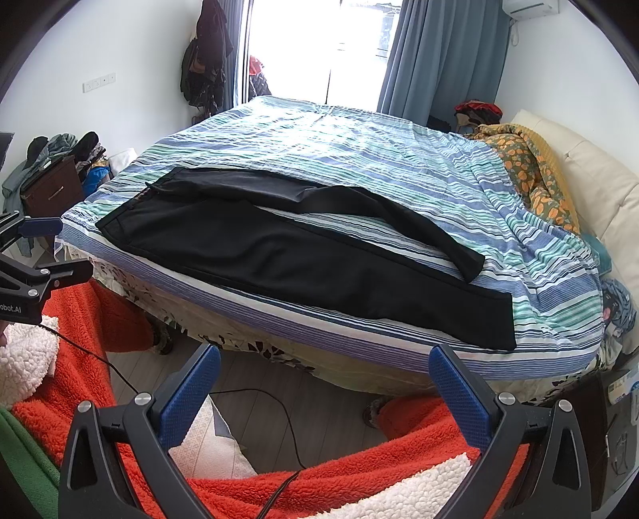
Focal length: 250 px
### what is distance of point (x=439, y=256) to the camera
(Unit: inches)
18.6 in

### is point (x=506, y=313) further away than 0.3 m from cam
yes

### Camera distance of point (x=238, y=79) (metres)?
2.167 m

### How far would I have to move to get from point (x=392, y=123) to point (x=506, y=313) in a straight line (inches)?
58.7 in

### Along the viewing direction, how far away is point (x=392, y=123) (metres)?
1.374 m

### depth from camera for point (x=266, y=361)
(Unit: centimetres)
75.2 cm

